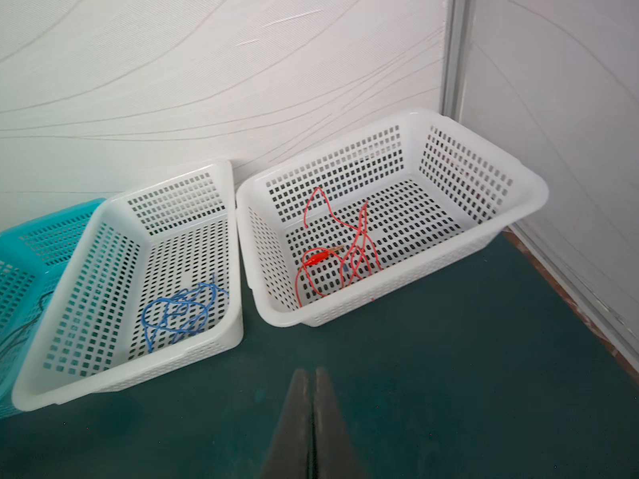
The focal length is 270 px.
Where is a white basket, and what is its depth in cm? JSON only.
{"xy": [445, 188], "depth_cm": 43.7}
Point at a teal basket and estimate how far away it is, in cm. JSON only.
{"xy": [0, 286], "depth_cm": 51.5}
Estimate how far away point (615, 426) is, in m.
0.240
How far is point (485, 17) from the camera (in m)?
0.407
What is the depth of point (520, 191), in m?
0.314
